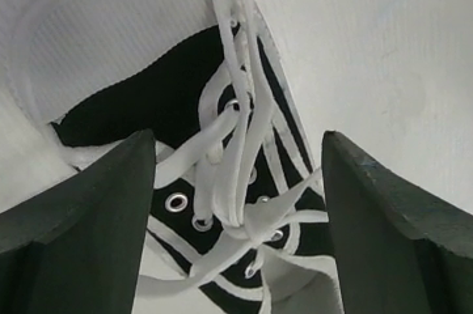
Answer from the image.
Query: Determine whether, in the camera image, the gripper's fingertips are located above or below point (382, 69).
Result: Below
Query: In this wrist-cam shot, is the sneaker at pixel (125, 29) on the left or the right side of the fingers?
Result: Left
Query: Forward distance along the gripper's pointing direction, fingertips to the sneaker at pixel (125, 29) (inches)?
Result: Around 1.5 inches
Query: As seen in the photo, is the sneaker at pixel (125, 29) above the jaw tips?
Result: Yes
